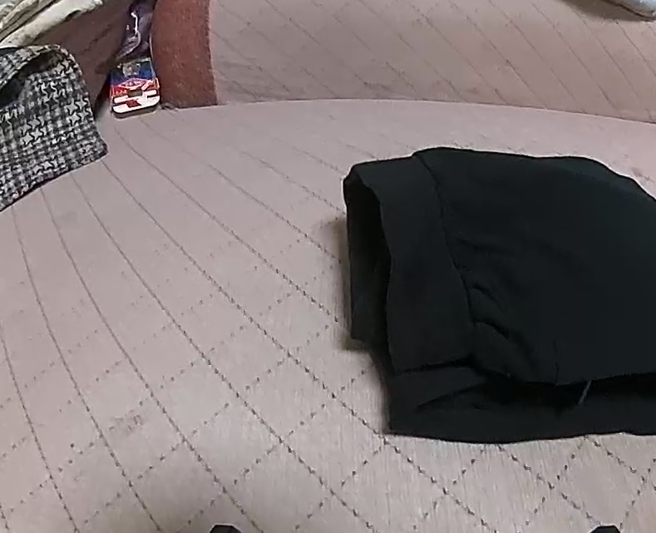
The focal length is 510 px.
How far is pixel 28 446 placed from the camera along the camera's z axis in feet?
0.737

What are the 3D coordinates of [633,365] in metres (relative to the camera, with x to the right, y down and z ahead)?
(0.133, 0.038, 0.193)

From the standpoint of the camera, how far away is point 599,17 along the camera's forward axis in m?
0.490

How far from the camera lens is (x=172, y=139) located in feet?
1.660

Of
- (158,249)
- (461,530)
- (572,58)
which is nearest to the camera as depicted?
(461,530)

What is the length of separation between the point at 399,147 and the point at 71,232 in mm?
279

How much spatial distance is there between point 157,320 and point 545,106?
0.492m

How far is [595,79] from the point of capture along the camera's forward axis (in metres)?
0.522

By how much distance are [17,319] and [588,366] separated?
34.2 cm

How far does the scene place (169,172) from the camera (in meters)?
0.441

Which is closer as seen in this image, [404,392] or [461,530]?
[461,530]

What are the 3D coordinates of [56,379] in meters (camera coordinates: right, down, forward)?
(-0.157, 0.054, 0.259)

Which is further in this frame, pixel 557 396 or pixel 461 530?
pixel 557 396

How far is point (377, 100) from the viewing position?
0.570m

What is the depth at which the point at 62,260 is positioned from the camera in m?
0.351

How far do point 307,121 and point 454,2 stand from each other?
0.218 meters

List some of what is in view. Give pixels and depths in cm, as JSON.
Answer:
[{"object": "back cushion", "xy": [459, 44], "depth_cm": 53.3}, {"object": "pink quilted sofa seat", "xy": [103, 366], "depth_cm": 26.4}]

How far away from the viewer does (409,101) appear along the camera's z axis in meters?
0.536
